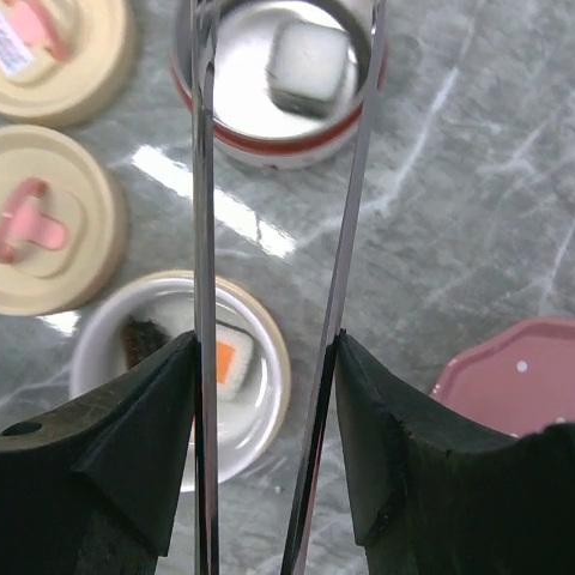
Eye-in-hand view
Give the horizontal offset in the image from the fingertips to the pink scalloped plate at (551, 370). In centimetres, please. A rough figure will do. Say it as you would aloud.

Seventeen centimetres right

